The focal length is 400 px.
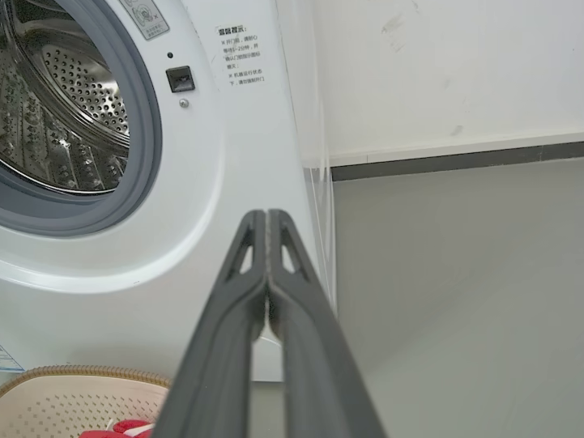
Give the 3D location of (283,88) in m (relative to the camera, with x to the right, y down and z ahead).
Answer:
(-0.008, -0.109, 0.328)

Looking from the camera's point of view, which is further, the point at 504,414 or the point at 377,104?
the point at 377,104

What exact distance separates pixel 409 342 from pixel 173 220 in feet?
1.392

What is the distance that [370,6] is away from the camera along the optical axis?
0.810 meters

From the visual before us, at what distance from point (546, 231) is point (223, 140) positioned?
0.703 m

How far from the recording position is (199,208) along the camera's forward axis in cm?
42.9

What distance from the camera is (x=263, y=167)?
1.228 feet

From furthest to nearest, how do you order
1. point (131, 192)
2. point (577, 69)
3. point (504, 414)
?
point (577, 69) > point (504, 414) > point (131, 192)

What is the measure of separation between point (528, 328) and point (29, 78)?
0.935m

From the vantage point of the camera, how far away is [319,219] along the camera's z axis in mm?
488

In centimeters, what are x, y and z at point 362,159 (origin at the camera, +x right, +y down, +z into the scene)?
(17.2, -15.0, 100.4)

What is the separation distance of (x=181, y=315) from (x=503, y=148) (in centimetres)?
82.3

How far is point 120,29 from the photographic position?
12.89 inches

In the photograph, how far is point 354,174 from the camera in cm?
104.1

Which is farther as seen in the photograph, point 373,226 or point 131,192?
point 373,226

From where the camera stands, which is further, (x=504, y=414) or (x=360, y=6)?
(x=360, y=6)

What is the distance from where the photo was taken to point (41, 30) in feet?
2.206

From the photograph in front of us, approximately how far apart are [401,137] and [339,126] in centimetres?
14.9

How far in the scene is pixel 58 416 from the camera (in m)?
0.552

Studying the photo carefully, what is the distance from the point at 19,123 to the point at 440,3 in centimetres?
82.9

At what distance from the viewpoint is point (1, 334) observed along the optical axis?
596 mm

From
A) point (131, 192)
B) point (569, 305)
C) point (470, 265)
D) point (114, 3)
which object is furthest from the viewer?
point (470, 265)

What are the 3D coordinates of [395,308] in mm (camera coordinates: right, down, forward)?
(175, 152, 708)
